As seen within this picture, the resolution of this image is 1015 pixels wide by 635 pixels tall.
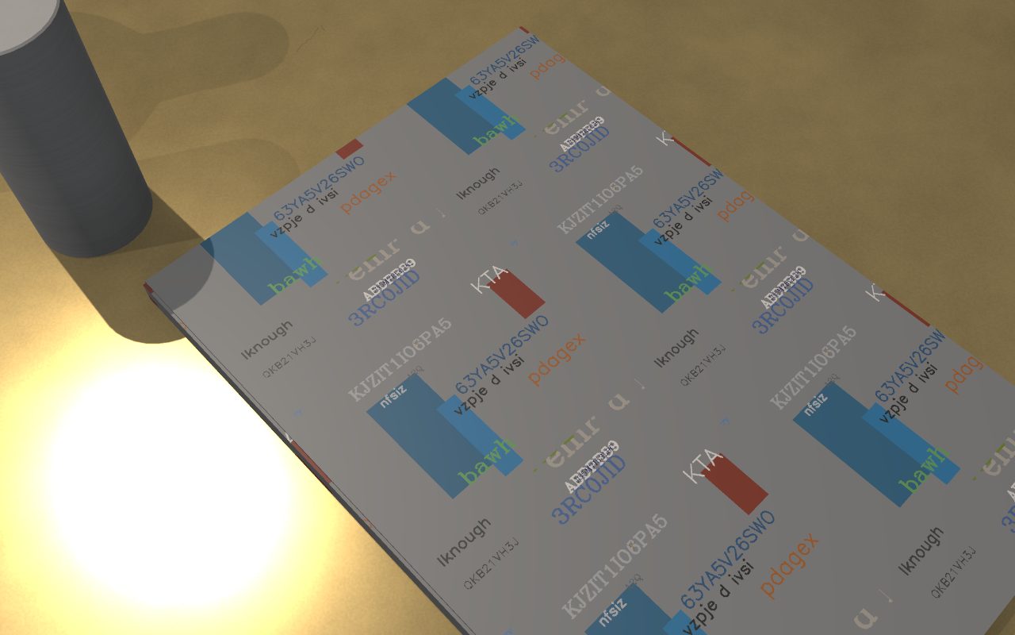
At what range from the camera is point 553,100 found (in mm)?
361

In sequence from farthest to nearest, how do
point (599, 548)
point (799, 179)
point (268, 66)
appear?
point (268, 66) > point (799, 179) > point (599, 548)

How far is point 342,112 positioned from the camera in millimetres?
369

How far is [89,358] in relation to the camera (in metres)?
0.315

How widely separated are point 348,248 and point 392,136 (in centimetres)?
4.8

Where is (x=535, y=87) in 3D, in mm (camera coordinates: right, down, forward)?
(10, -81, 364)

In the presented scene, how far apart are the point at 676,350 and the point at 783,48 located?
5.81 inches

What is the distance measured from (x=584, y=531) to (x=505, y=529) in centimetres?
2.1

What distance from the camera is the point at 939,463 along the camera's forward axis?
0.290m

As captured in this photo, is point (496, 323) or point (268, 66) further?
point (268, 66)

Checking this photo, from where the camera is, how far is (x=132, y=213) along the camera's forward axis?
33.1 centimetres

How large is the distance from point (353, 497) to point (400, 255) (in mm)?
82

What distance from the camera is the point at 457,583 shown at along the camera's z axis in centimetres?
27.0

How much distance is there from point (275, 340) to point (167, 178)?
0.277 ft

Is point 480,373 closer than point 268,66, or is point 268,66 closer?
point 480,373

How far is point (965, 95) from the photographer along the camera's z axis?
377 mm

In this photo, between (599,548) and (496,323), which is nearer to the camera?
(599,548)

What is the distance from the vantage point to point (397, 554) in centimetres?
27.5

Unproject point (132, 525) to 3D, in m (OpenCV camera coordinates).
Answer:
(-0.105, 0.058, 0.287)

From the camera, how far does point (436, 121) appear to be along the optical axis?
35.5 cm

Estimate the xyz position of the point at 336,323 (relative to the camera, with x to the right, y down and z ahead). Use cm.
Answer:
(-5.2, 0.2, 31.2)

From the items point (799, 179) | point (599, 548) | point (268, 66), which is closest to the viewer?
point (599, 548)

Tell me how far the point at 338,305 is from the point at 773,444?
13.5 cm
